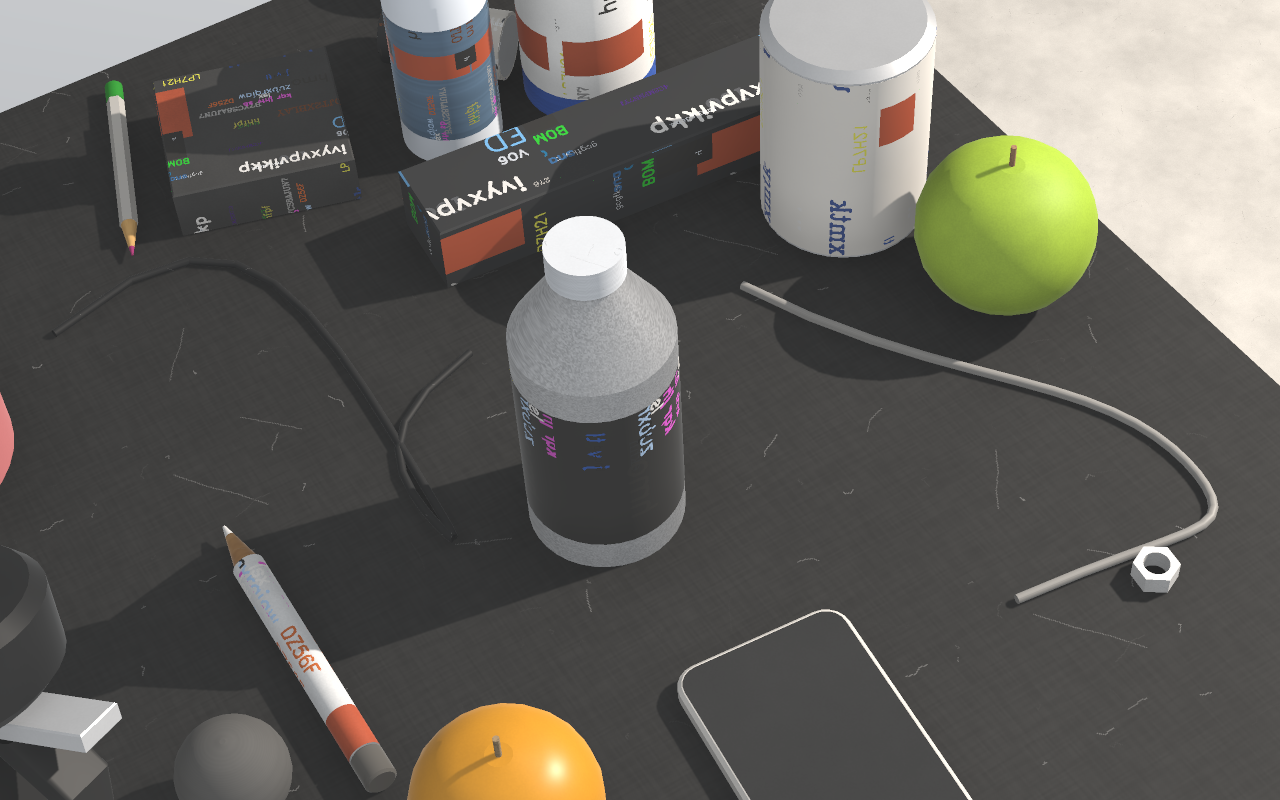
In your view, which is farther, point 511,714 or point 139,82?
point 139,82

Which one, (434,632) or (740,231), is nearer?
(434,632)

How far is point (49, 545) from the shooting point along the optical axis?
3.090 ft

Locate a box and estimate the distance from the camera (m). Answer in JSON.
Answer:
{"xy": [255, 141], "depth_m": 1.055}

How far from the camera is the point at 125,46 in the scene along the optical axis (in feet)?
4.816

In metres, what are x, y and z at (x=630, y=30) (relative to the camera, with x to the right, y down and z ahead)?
(-0.004, -0.169, 1.058)

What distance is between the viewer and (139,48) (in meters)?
1.475

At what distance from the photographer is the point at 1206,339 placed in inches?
38.82

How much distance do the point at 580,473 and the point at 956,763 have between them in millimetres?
177

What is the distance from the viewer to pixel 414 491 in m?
0.947

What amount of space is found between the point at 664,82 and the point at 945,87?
0.140 meters

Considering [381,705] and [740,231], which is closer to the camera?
[381,705]

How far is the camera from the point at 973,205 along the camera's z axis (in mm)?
953

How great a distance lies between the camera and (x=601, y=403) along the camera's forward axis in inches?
33.29

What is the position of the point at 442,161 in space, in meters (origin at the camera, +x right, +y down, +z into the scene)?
(-0.088, -0.106, 1.028)

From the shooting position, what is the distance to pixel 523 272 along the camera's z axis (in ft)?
3.377

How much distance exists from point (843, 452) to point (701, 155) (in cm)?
16.9

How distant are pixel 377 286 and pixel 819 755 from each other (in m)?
0.312
